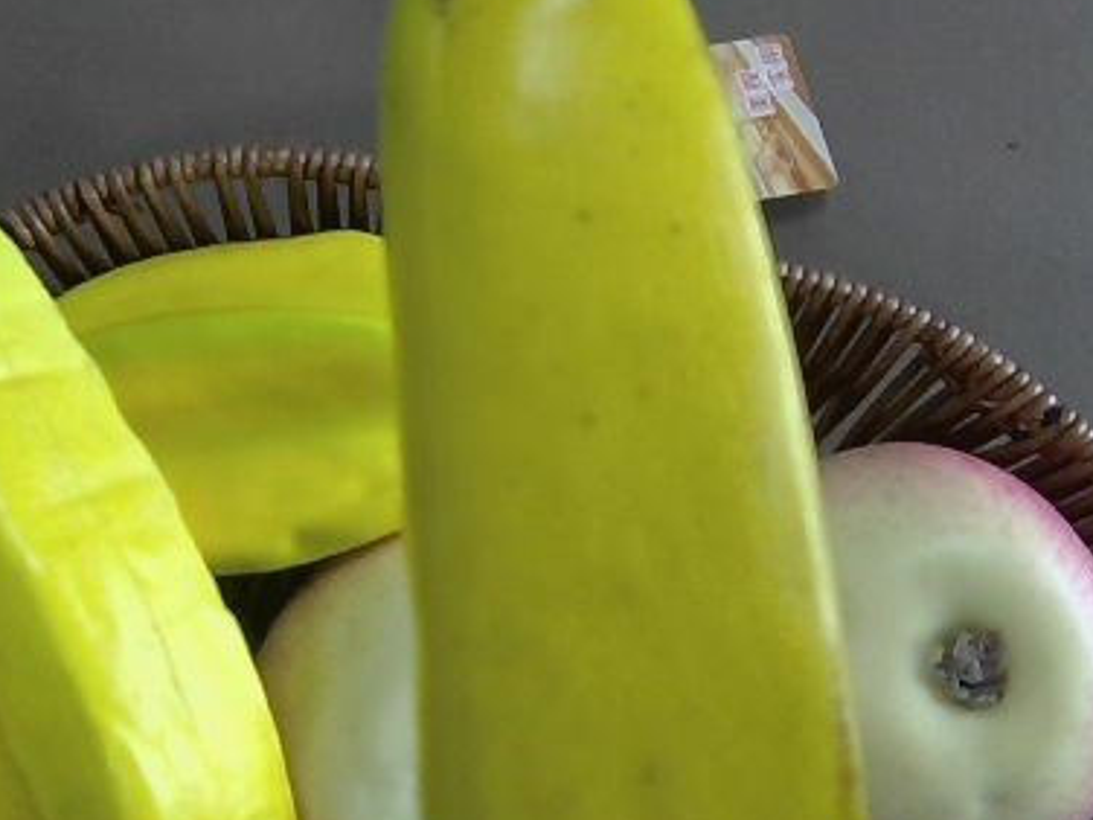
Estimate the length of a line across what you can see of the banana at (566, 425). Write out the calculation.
Real span: about 3.3 cm
Opposite edges: (402, 437), (805, 410)
Span in the image = sqrt((805 - 402)^2 + (437 - 410)^2) = 404 px
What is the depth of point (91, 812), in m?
0.197
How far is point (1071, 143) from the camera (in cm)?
32.6
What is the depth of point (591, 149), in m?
0.111
